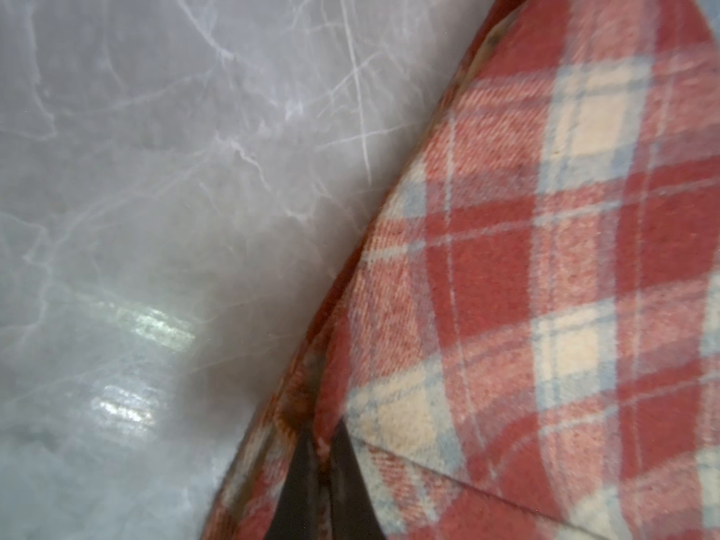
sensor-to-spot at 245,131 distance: 10 cm.
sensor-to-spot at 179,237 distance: 10 cm.
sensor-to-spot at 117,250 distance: 9 cm.
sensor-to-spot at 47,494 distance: 9 cm.
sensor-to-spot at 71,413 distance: 9 cm.
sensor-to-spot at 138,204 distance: 9 cm.
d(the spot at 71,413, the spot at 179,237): 6 cm.
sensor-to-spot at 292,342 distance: 11 cm.
